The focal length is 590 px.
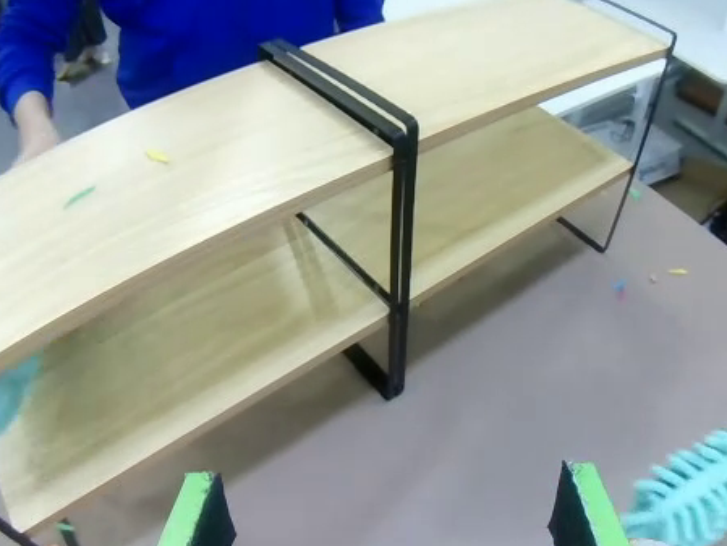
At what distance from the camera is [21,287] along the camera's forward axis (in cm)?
34.3

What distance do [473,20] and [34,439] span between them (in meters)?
0.607

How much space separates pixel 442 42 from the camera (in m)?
0.550

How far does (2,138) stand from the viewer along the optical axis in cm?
251.1

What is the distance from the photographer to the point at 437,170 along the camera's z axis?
0.701m

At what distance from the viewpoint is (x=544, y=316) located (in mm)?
750

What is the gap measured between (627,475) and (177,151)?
57.3 centimetres

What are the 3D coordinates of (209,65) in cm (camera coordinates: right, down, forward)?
(-21.7, -29.6, 78.2)

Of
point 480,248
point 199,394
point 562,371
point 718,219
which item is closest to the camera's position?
point 199,394

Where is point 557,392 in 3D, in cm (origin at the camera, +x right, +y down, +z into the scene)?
(23.5, 14.2, 67.3)

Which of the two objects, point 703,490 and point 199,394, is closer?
point 703,490

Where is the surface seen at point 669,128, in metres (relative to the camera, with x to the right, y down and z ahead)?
(1.503, -0.743, 2.590)

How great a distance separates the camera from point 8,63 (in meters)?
0.649

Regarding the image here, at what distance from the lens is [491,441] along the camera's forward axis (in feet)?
2.072

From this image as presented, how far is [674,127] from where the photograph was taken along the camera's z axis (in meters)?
2.610

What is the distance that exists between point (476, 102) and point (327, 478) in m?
0.409

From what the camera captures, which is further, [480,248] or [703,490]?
[480,248]

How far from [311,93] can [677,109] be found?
2.903 metres

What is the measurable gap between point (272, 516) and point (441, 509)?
0.179 m

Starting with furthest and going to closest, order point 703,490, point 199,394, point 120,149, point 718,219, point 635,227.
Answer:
point 718,219
point 635,227
point 199,394
point 120,149
point 703,490

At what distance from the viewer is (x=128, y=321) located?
55.4 cm

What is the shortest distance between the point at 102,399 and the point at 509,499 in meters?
0.427

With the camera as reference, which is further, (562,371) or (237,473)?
(562,371)
